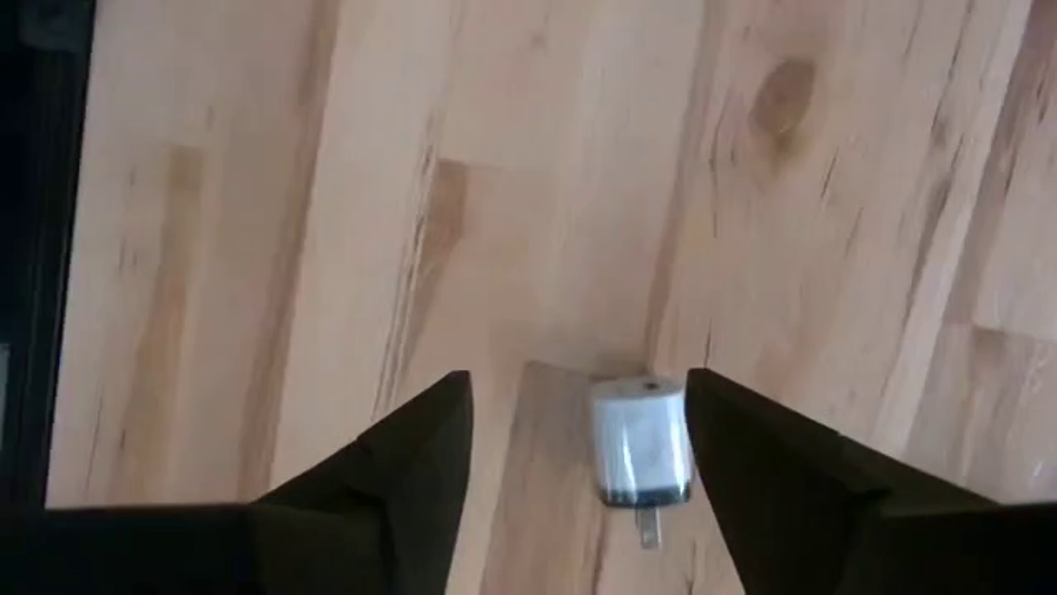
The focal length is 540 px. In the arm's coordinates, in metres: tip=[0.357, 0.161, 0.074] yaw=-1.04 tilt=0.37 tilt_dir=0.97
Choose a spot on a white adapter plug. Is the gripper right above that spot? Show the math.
White adapter plug: pixel (641, 447)
Spot straight below the gripper: (609, 346)
Gap right in the image ≈ 0.011 m
Gap up in the image ≈ -0.027 m
Image right, in the arm's axes = (cos(yaw), sin(yaw)) = (cos(-1.04), sin(-1.04)) = (0.506, -0.862)
Image up, in the arm's axes = (-sin(yaw), cos(yaw)) = (0.862, 0.506)
Move = gap right · image right + gap up · image up = 0.011 · (0.506, -0.862) + (-0.027) · (0.862, 0.506) = (-0.018, -0.023) m
Goal = tip + move = (0.357, 0.161) + (-0.018, -0.023) = (0.339, 0.138) m
Length of the move = √((-0.018)² + (-0.023)²) = 0.029 m
Lined up (within 0.02 m)? 0.029 ≥ 0.02, so no
